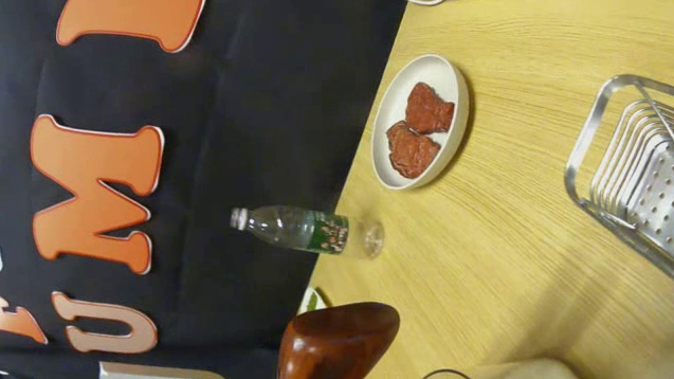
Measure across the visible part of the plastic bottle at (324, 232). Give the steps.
Real size ~ 21.3 cm
Opposite edges: (230, 217), (382, 242)
Size in the image = sqrt((382 - 230)**2 + (242 - 217)**2) = 154 px
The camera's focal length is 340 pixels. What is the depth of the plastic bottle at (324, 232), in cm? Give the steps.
Distance from the camera = focal length * real size / size in the image = 340 * 21.3 / 154 = 47.0 cm
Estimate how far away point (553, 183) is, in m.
0.23
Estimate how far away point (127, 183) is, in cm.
58.4
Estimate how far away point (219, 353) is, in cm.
85.2
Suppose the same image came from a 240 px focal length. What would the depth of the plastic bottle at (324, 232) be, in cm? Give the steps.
Distance from the camera = focal length * real size / size in the image = 240 * 21.3 / 154 = 33.2 cm
